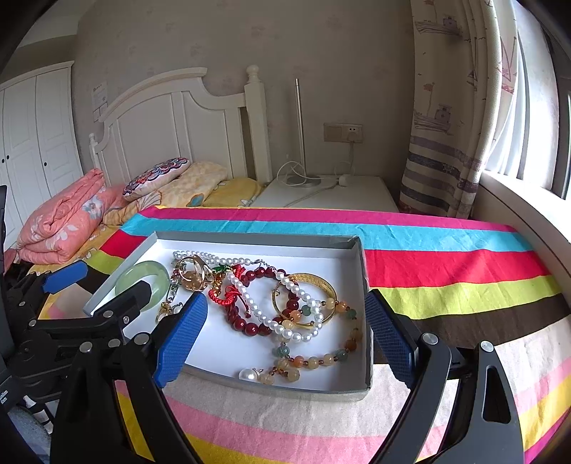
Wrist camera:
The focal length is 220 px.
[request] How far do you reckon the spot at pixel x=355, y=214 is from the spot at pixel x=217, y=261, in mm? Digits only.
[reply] 231
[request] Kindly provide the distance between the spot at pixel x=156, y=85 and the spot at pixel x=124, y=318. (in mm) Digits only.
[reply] 1349
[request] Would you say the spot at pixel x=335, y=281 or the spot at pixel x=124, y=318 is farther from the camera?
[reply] spot at pixel x=335, y=281
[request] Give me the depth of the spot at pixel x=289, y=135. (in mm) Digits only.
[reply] 959
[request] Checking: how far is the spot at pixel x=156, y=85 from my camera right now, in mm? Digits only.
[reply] 859
